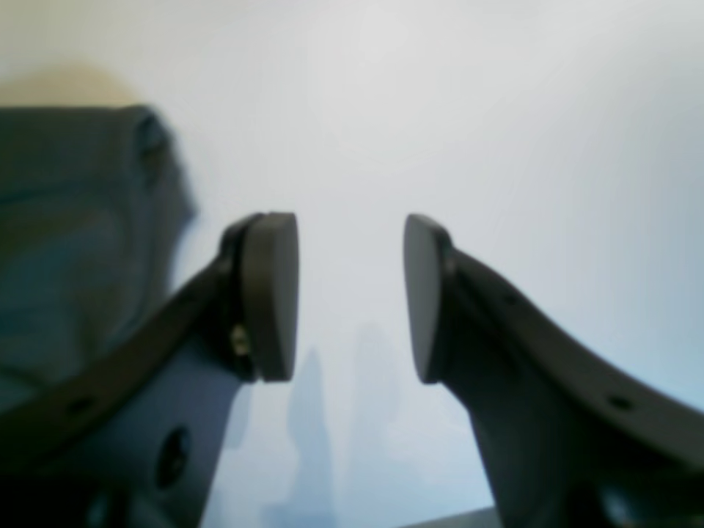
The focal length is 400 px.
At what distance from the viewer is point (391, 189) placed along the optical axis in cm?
23.9

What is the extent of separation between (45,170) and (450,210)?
0.224 metres

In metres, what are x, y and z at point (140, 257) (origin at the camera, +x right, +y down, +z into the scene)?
(-0.115, -0.004, 0.215)

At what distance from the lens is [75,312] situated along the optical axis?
21.2 cm

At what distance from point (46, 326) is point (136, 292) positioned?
0.050 meters

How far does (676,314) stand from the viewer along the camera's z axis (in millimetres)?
262

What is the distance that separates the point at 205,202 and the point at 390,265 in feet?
0.368

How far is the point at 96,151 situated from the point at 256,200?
0.086 m

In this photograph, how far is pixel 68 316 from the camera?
0.694 ft

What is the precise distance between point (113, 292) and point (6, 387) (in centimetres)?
7.5

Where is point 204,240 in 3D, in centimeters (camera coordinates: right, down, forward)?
(-8.3, -1.4, 22.6)

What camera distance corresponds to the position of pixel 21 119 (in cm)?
20.7

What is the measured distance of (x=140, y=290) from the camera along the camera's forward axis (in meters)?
0.215

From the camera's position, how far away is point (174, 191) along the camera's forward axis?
0.722 feet

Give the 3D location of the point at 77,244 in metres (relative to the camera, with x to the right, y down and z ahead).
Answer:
(-0.146, -0.010, 0.210)

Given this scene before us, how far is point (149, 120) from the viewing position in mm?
213

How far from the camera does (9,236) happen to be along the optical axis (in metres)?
0.205
